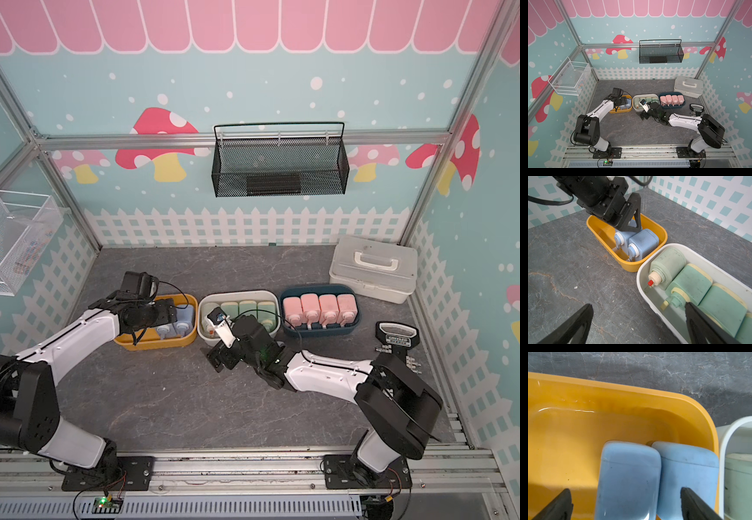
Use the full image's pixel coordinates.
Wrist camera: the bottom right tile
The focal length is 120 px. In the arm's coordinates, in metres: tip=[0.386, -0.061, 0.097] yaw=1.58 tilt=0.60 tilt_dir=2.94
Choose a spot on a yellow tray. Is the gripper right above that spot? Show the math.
Yellow tray: at (560, 381)
Going straight down, the gripper lands at: (623, 494)
Gap right in the picture ≈ -0.056 m
Gap up in the picture ≈ 0.091 m
Picture right, in the arm's axes = (cos(yaw), sin(yaw)) = (cos(1.58), sin(1.58)) = (-0.009, 1.000)
Picture up, in the arm's axes = (-sin(yaw), cos(yaw)) = (-1.000, -0.009)
Move = gap right × picture right + gap up × picture up = -0.056 × (-0.009, 1.000) + 0.091 × (-1.000, -0.009) = (-0.090, -0.057) m
Target = tip + move = (0.386, -0.061) + (-0.090, -0.057) = (0.296, -0.118) m
Length of the move = √((-0.090)² + (-0.057)²) = 0.107 m
Lined up (within 0.02 m)? 0.107 ≥ 0.02, so no
